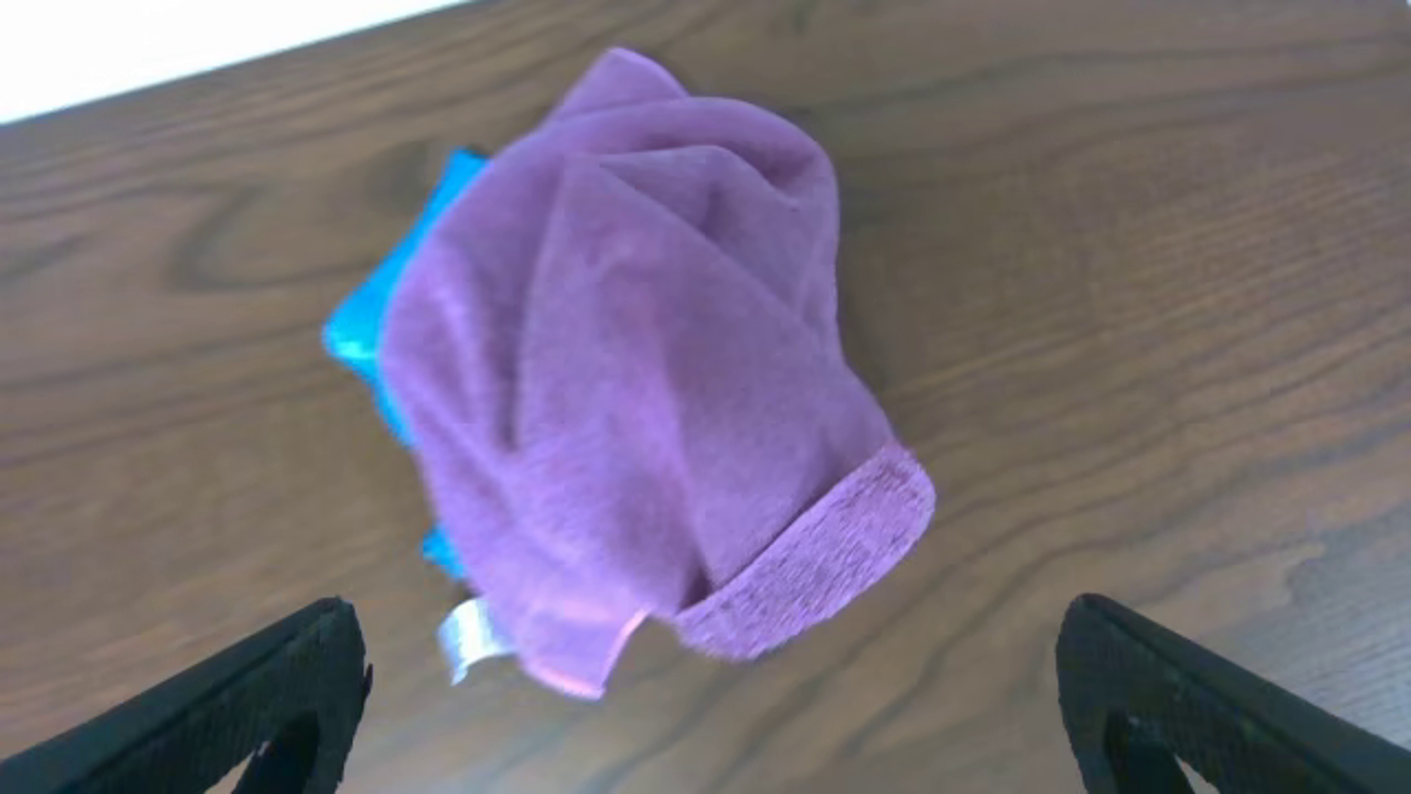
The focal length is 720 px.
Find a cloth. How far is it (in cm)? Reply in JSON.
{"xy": [673, 477], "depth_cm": 22.3}
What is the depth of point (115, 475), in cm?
27.6
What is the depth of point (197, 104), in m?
0.310
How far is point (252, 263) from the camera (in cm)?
29.4
